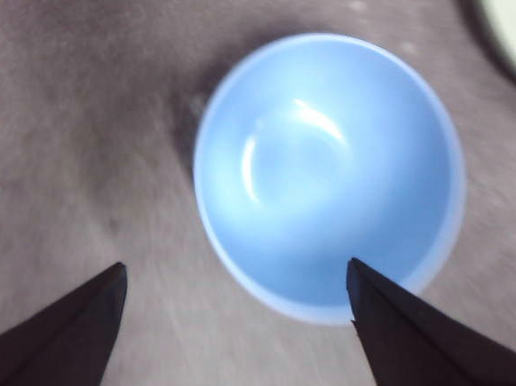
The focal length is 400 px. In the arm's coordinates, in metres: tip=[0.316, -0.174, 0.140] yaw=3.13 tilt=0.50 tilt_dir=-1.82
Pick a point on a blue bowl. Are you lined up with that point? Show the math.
Blue bowl: pixel (329, 156)
Where the gripper would land: (223, 255)
Error right in the picture ≈ 0.069 m
Error up in the picture ≈ 0.056 m
Picture right, in the arm's axes = (cos(yaw), sin(yaw)) = (cos(3.13), sin(3.13)) = (-1.000, 0.012)
Picture up, in the arm's axes = (-sin(yaw), cos(yaw)) = (-0.012, -1.000)
Move = error right × picture right + error up × picture up = 0.069 × (-1.000, 0.012) + 0.056 × (-0.012, -1.000) = (-0.070, -0.055) m
Goal = tip + move = (0.316, -0.174) + (-0.070, -0.055) = (0.246, -0.229) m
Distance to move = √((-0.070)² + (-0.055)²) = 0.089 m
Lined up (within 0.02 m)? 0.089 ≥ 0.02, so no
